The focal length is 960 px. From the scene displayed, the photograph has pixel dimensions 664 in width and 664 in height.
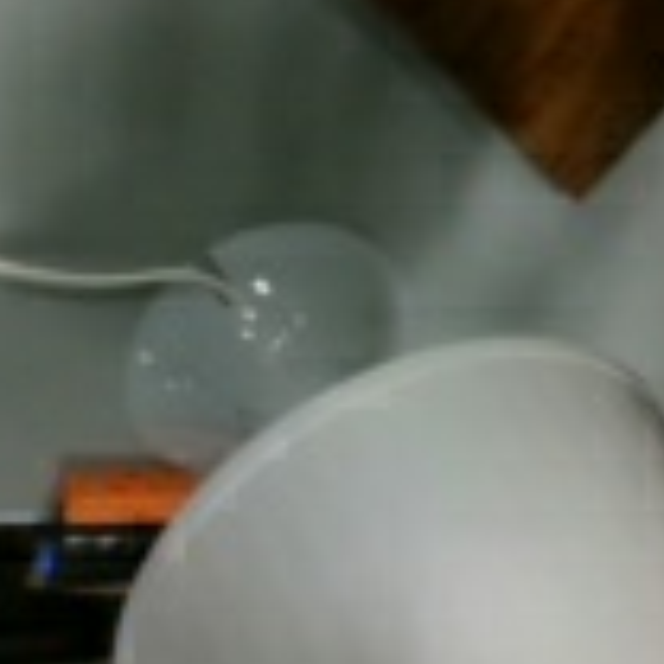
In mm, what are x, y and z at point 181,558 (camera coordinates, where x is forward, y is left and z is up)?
(245, 38, -58)

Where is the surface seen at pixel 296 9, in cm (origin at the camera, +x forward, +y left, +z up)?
(35.2, 1.2, 11.5)

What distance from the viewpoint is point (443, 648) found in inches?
8.26

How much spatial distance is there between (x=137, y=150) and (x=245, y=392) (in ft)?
0.361

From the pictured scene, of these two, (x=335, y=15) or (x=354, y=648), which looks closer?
(x=354, y=648)

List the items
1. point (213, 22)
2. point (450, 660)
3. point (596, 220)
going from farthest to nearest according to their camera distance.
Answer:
point (596, 220)
point (213, 22)
point (450, 660)

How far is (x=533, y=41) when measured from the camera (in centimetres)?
37.8

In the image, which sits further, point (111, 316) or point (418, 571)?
point (111, 316)

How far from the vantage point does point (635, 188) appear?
1.504 ft

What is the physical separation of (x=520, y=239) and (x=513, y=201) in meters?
0.020

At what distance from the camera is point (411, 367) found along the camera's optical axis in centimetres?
25.2

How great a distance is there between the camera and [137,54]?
337 mm

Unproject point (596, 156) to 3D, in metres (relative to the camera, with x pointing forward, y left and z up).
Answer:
(0.419, -0.114, 0.075)

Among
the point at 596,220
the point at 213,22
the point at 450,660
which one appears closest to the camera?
the point at 450,660

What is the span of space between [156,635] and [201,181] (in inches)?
7.12

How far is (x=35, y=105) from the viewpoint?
33.1 cm

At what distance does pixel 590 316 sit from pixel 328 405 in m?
0.273

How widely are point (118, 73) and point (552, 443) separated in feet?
0.650

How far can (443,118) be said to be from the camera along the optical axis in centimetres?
39.9

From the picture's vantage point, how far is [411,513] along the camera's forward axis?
0.744ft

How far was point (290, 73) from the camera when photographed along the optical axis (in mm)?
363

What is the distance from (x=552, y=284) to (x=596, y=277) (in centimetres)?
2.6

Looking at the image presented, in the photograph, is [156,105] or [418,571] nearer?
[418,571]
